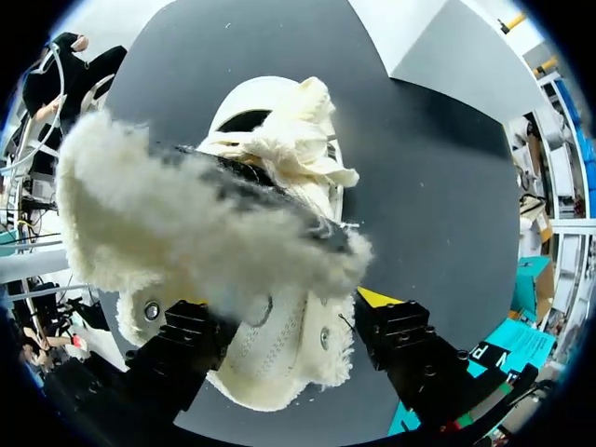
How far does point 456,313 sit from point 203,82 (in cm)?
39.3

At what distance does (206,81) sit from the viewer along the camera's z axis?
0.15 meters

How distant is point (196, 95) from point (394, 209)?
0.22m

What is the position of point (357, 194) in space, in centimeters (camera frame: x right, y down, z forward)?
(4.8, -2.3, 15.7)

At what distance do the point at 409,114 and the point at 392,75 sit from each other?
0.172 ft

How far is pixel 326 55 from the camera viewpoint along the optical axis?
0.16 meters

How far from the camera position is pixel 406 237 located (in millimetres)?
160

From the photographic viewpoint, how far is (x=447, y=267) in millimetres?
164

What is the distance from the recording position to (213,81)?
5.86 inches

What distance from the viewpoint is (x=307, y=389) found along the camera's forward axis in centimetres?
15.3

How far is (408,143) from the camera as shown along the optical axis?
0.16m

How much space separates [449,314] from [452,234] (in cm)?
9.9

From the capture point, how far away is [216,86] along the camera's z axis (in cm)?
14.9

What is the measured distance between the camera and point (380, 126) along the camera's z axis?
0.16m

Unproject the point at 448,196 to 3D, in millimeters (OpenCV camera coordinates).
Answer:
(159, -26, 165)

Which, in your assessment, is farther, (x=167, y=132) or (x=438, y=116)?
(x=438, y=116)

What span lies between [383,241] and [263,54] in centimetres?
22.6

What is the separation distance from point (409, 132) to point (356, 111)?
0.06 metres

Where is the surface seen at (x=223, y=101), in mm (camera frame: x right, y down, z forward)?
(-70, -112, 149)
